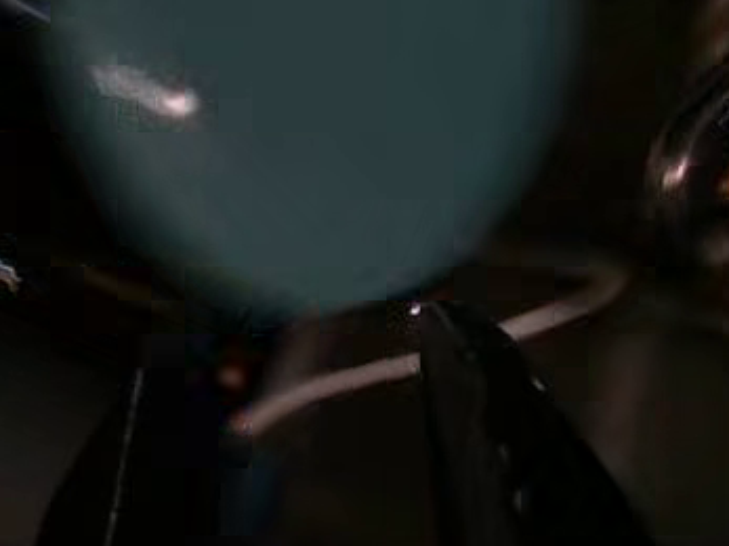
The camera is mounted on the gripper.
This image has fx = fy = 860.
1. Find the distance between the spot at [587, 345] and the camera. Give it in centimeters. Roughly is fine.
51 cm.
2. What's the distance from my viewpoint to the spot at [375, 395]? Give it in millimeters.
477 mm.
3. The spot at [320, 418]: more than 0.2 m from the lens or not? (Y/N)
Y.
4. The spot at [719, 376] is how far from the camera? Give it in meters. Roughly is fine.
0.48 m.
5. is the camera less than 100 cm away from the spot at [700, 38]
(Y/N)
Y.
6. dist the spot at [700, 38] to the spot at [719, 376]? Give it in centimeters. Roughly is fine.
22 cm.
